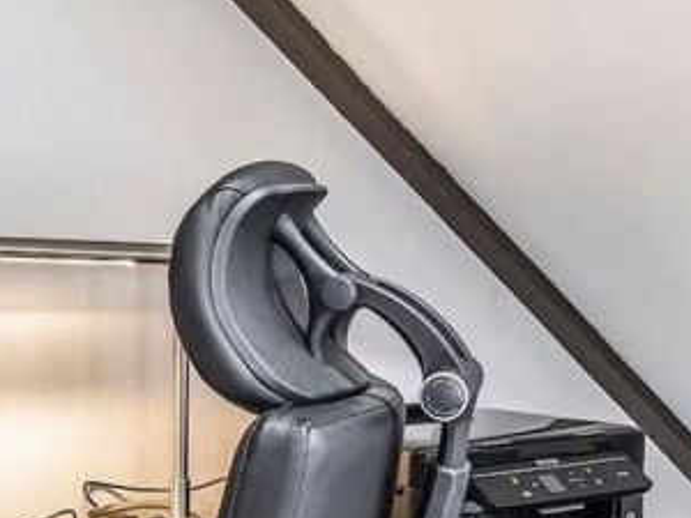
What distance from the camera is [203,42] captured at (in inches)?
85.0

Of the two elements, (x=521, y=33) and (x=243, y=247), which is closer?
(x=243, y=247)

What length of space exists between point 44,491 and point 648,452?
1.12m

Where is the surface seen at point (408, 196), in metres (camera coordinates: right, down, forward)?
(0.09, -0.09, 2.41)

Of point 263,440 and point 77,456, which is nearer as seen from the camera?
point 263,440

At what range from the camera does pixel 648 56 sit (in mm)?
1967

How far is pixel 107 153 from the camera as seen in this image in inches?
80.6

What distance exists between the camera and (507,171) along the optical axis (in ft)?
7.68

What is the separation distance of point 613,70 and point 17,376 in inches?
32.4

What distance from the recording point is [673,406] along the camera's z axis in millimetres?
2649

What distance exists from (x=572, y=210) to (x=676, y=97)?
0.37m

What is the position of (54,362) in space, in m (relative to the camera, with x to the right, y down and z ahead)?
(-0.36, 0.13, 1.98)

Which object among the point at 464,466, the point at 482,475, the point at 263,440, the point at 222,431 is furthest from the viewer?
the point at 222,431

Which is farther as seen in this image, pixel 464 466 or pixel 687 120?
pixel 687 120

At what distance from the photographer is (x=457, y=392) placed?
3.92ft

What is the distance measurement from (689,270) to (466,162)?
1.14 feet

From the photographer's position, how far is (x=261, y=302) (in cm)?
110

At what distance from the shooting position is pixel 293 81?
2266mm

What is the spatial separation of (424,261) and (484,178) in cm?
15

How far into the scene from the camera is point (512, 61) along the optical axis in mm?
2110

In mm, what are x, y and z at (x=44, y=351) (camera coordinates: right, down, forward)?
(-373, 114, 1970)

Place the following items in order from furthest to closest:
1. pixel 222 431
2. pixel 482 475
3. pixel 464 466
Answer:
1. pixel 222 431
2. pixel 482 475
3. pixel 464 466

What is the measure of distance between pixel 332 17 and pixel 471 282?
0.50 meters
